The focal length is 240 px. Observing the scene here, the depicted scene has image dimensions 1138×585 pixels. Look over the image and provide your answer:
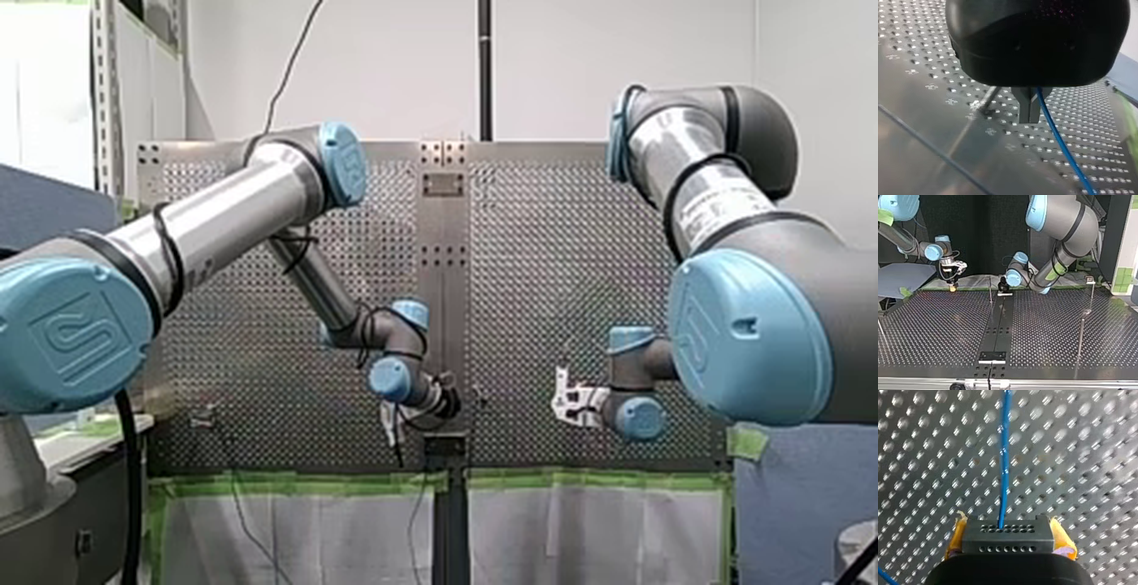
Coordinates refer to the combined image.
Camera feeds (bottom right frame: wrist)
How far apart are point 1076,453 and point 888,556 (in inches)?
9.17

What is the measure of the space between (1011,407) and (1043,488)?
0.255 ft

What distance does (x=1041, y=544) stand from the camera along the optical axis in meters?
0.10

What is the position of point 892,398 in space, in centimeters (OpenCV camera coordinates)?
(-10.1, -7.8, 21.5)

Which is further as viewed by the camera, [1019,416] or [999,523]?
[1019,416]

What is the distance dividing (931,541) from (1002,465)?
0.384ft

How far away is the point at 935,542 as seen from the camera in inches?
10.41

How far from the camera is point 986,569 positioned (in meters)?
0.08

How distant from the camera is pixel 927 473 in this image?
0.24m

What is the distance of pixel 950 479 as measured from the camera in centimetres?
23.7

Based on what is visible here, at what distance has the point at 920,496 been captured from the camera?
0.25 meters

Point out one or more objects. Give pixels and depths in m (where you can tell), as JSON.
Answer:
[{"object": "perforated metal table", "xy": [1106, 471], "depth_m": 0.222}, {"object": "thin blue cable", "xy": [1005, 459]}]

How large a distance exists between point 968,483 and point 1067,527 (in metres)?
0.11

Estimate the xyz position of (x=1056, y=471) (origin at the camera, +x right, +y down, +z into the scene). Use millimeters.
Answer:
(44, -14, 225)

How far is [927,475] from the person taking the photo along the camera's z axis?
238 millimetres

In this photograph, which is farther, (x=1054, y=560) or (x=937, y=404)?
(x=937, y=404)

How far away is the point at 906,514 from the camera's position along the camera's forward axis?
25.5 centimetres

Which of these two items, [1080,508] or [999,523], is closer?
[999,523]
